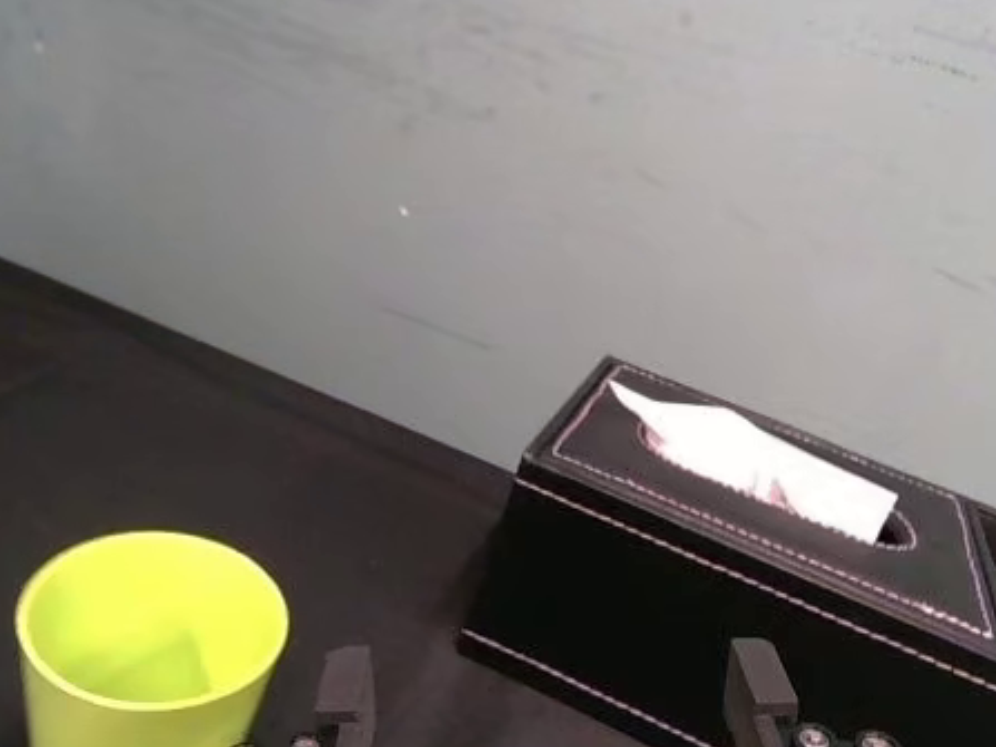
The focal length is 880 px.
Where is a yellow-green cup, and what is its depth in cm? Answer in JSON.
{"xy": [152, 632], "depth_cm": 25.0}
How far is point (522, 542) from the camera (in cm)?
32.6
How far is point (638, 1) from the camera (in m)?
0.633
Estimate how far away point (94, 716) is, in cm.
19.2
